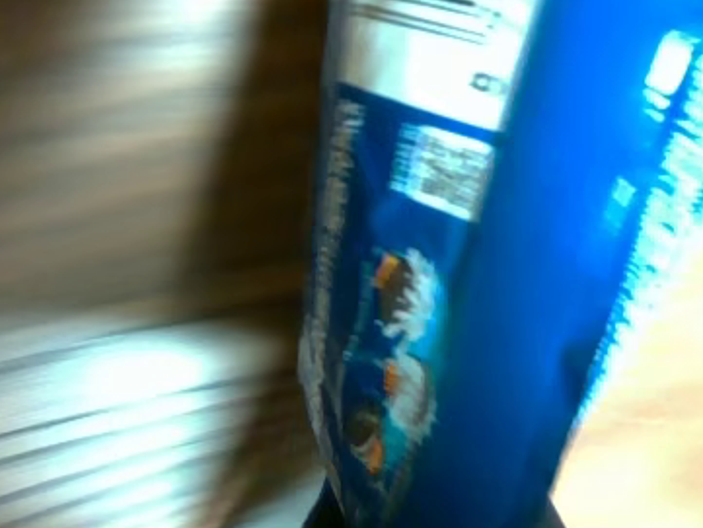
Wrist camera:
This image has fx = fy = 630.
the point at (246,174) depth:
0.086 metres
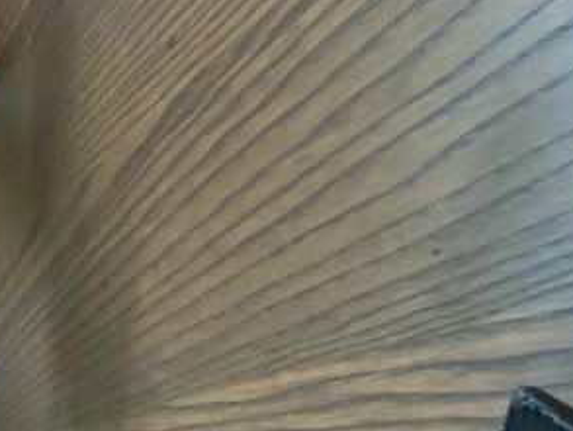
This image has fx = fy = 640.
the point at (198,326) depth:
0.282 metres
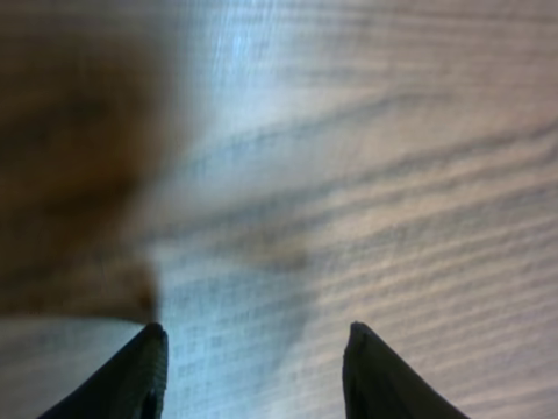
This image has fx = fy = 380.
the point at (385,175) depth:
0.113 metres
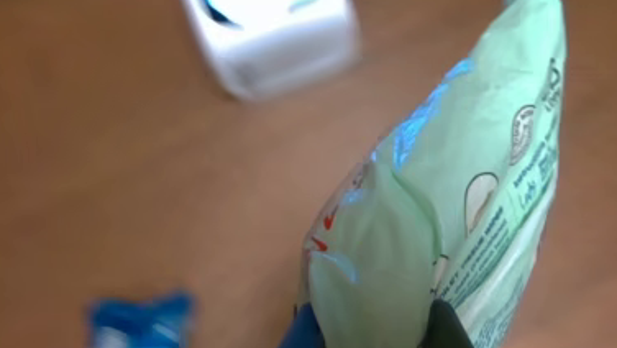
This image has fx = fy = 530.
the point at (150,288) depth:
0.356 metres
